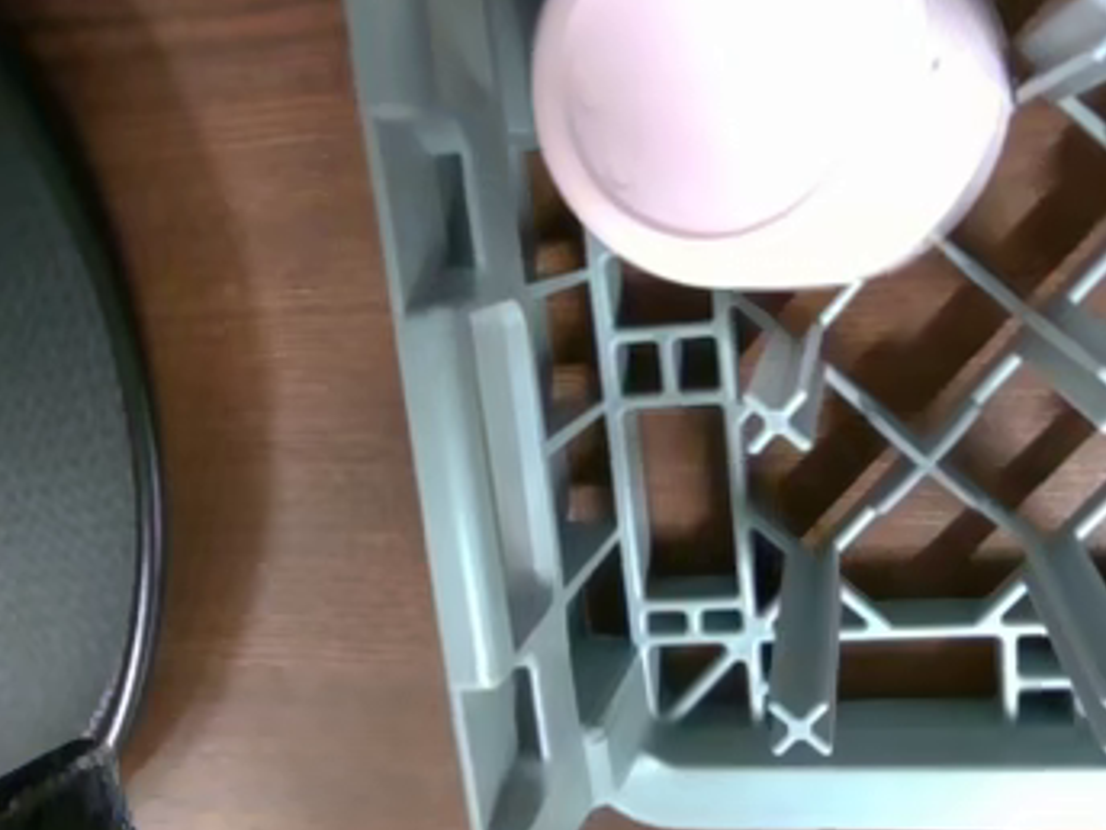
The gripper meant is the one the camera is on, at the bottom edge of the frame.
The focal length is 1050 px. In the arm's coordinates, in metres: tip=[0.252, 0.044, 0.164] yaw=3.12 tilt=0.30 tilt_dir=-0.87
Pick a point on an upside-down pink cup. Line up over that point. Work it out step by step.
Upside-down pink cup: pixel (766, 69)
Where the gripper would land: (760, 429)
Error right in the picture ≈ 0.006 m
Error up in the picture ≈ 0.071 m
Picture right, in the arm's axes = (cos(yaw), sin(yaw)) = (cos(3.12), sin(3.12)) = (-1.000, 0.022)
Picture up, in the arm's axes = (-sin(yaw), cos(yaw)) = (-0.022, -1.000)
Move = error right * picture right + error up * picture up = 0.006 * (-1.000, 0.022) + 0.071 * (-0.022, -1.000) = (-0.008, -0.071) m
Goal = tip + move = (0.252, 0.044) + (-0.008, -0.071) = (0.244, -0.027) m
Distance to move = sqrt((-0.008)^2 + (-0.071)^2) = 0.071 m
Already lined up (within 0.02 m)? 0.071 >= 0.02, so no
